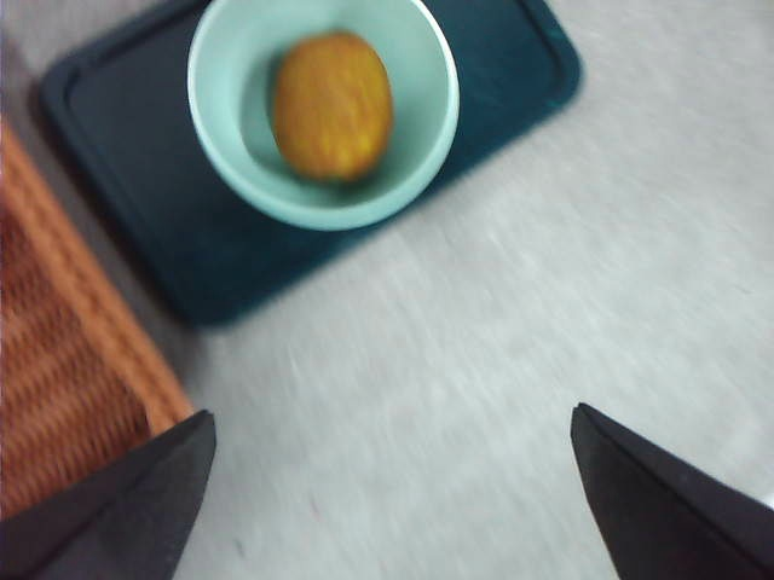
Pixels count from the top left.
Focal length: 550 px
The sideways and vertical offset from the gripper's axis to the yellow-brown fruit is three centimetres left and six centimetres up.
The three-part move needed to put the fingertips on the teal bowl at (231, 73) is eight centimetres left, eight centimetres up and eighteen centimetres forward.
